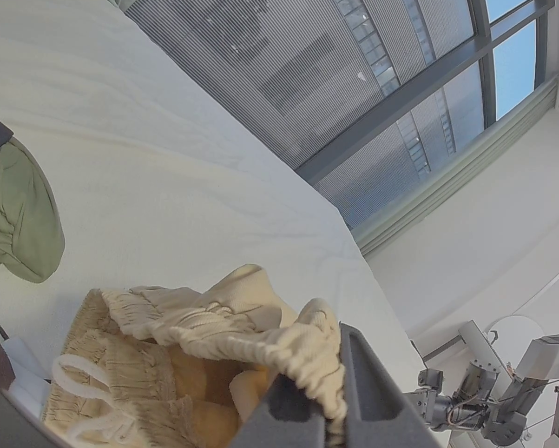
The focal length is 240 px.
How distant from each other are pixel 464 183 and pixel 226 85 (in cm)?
205.9

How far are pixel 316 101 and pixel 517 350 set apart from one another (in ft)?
9.17

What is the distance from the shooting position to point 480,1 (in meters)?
0.75

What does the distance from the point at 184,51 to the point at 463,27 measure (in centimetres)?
167.4

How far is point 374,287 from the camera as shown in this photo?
44.96 inches

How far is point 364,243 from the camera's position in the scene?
1.90m

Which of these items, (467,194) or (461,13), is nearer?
(461,13)

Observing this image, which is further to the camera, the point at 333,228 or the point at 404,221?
the point at 404,221

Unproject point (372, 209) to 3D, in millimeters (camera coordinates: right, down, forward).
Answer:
(753, -116, 1868)

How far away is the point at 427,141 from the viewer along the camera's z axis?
1.51m

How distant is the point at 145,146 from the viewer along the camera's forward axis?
1.368 feet

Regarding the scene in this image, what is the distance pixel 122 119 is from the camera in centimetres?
39.8

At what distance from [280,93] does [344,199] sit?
35.38 inches

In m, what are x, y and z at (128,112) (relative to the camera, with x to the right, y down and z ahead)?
(-0.306, -0.209, 0.421)

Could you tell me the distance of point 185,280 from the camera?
0.33 m

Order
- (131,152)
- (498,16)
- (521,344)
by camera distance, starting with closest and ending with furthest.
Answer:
(131,152)
(498,16)
(521,344)

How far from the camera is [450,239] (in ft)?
5.92

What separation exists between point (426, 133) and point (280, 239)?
1.49 metres

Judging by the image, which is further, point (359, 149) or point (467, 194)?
point (467, 194)

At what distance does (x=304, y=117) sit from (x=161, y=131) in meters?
1.00

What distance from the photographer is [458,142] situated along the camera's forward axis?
1583 mm

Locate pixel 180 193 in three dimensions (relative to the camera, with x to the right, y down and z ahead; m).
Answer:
(-0.182, -0.053, 0.432)

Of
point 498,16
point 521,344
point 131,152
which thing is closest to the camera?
point 131,152
